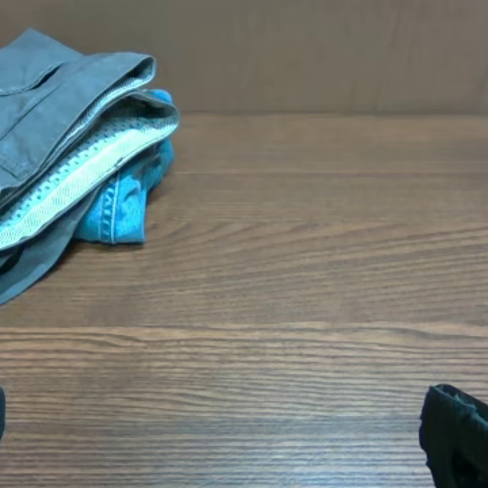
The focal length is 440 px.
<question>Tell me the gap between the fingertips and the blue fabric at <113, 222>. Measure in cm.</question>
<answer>28.5 centimeters</answer>
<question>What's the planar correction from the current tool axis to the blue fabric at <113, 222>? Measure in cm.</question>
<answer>8.5 centimeters to the left, 7.1 centimeters down</answer>
